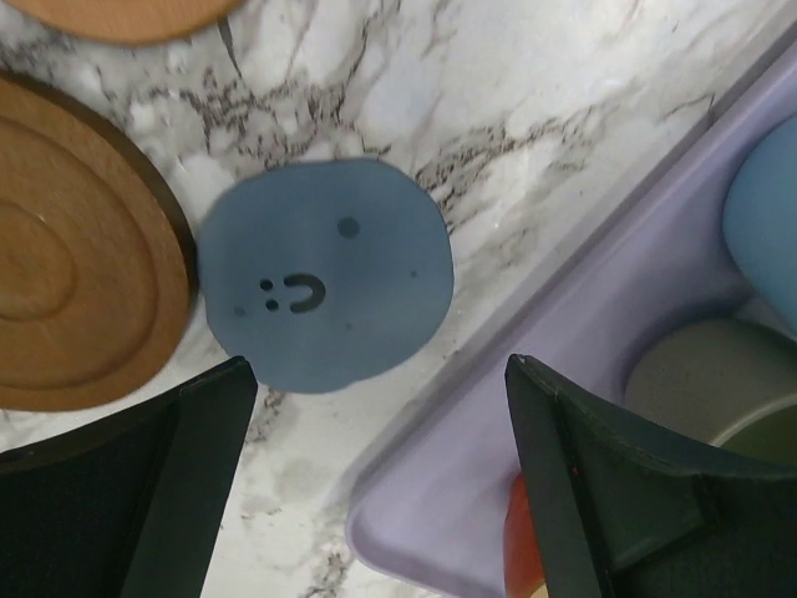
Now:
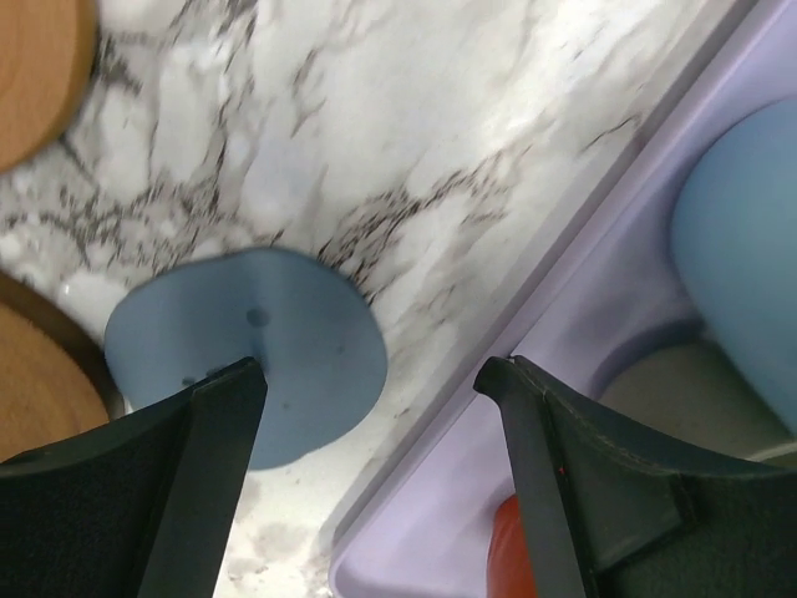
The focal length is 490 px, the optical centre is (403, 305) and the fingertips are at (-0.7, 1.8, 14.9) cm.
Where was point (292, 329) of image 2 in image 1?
[375, 246]
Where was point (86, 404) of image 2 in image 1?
[173, 285]
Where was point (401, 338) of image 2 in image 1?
[469, 275]
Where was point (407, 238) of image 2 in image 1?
[497, 174]
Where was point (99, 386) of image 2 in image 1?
[188, 270]
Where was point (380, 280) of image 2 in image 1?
[463, 211]
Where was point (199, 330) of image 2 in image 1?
[290, 232]
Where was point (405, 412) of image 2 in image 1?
[454, 355]
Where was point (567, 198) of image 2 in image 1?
[640, 161]
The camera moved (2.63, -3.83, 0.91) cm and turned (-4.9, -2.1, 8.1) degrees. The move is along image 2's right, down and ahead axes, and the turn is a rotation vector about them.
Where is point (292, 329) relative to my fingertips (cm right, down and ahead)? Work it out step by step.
In image 1: (375, 246)
Lens distortion: small
Corrected for the turn = (375, 246) rotated by (4.9, 2.1, -8.1) degrees = (382, 207)
Shift in y = 207 - 329 = -122 px
Pixels from centre = 207 - 305 = -98 px
Depth = (focal length * move down - pixels from centre * move ahead) / shift = (490 * (-3.83) - (-98) * 0.91) / (-122) = (-1876.7 - (-89.18)) / (-122) = -1787.52 / (-122) = 14.7 cm
Right of the camera = (x - centre x) * depth / focal length = (292 - 403) * 14.7 / 490 = -3.3 cm
Down from the camera = (y - centre y) * depth / focal length = (329 - 305) * 14.7 / 490 = 0.7 cm
Offset = (right, down, depth) - fingertips = (-3.3, 0.7, 14.7) - (-0.7, 1.8, 14.9) = (-2.6, -1.1, -0.2) cm
If I closed now, would that point be between the fingertips? maybe
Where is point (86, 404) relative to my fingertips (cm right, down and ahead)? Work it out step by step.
In image 1: (173, 285)
Lens distortion: small
Corrected for the turn = (173, 285) rotated by (4.9, 2.1, -8.1) degrees = (190, 275)
Shift in y = 275 - 404 = -129 px
Pixels from centre = 275 - 305 = -30 px
Depth = (focal length * move down - pixels from centre * move ahead) / shift = (490 * (-3.83) - (-30) * 0.91) / (-129) = (-1876.7 - (-27.3)) / (-129) = -1849.4 / (-129) = 14.3 cm
Right of the camera = (x - centre x) * depth / focal length = (86 - 403) * 14.3 / 490 = -9.3 cm
Down from the camera = (y - centre y) * depth / focal length = (404 - 305) * 14.3 / 490 = 2.9 cm
Offset = (right, down, depth) - fingertips = (-9.3, 2.9, 14.3) - (-0.7, 1.8, 14.9) = (-8.6, 1.1, -0.6) cm
If I closed now, would that point be between the fingertips? no
